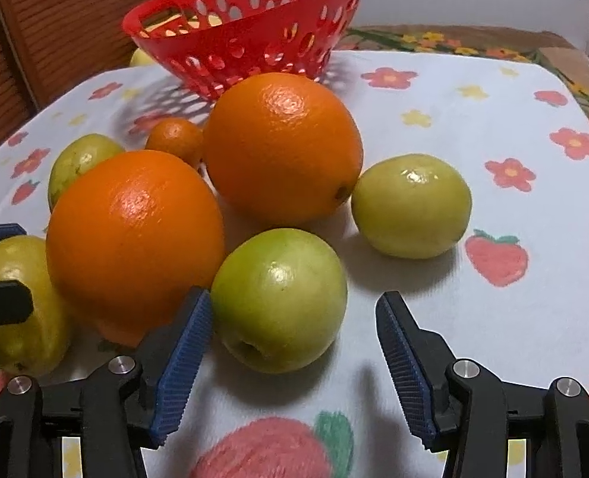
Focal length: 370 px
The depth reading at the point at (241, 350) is 0.122 meters.
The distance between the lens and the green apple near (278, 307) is 0.113 meters.
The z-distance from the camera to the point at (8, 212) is 0.258 meters.
